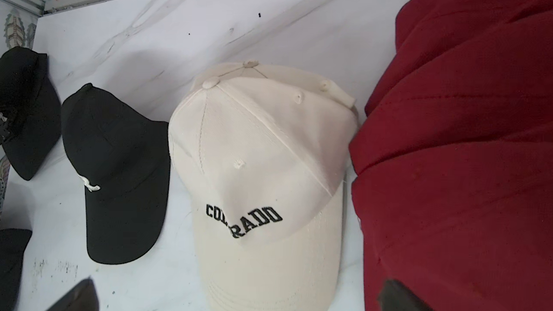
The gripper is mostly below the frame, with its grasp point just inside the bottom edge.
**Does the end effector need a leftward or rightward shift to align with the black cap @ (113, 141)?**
left

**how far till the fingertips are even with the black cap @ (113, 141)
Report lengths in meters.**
~0.23 meters

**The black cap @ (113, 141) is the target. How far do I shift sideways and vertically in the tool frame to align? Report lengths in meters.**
0.14 meters to the left, then 0.07 meters down

